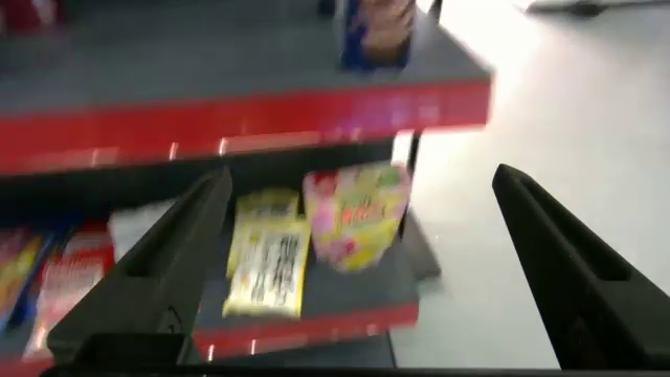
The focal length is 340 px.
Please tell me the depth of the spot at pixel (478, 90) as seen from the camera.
0.3 m

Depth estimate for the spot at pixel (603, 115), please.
1.9 m

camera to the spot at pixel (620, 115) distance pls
1.9 m

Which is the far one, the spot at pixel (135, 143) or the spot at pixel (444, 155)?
the spot at pixel (444, 155)

